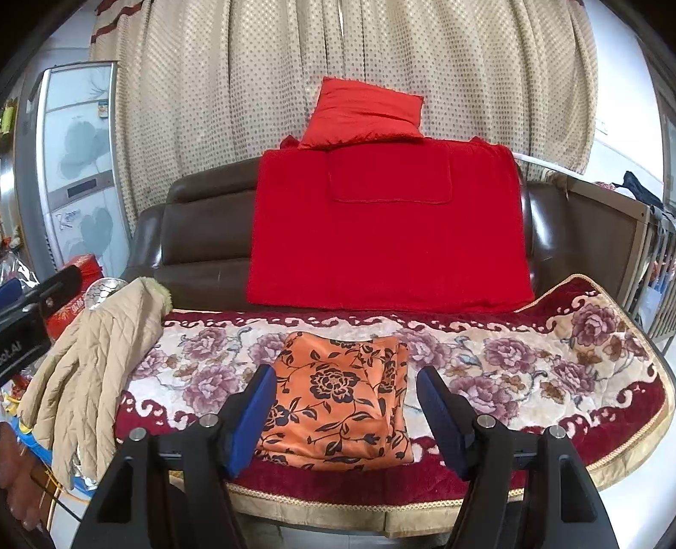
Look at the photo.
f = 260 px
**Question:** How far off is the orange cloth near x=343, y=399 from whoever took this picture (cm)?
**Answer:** 31.3

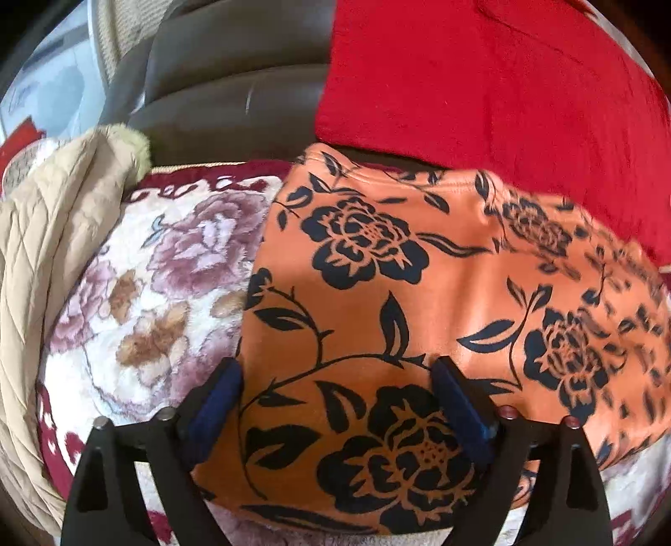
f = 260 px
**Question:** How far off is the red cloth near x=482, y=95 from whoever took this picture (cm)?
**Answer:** 21.6

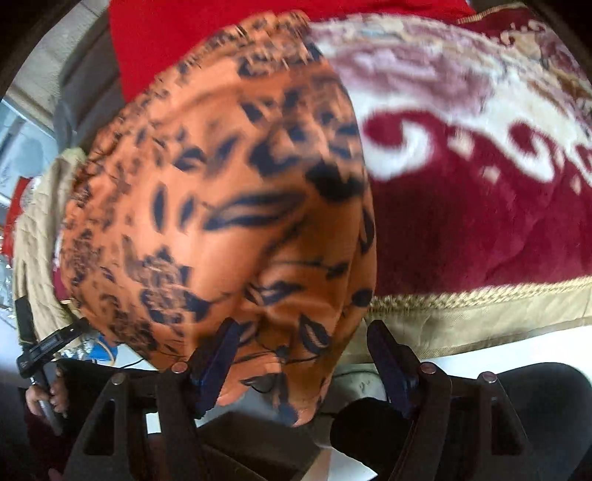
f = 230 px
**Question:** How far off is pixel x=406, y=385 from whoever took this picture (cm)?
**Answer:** 6.4

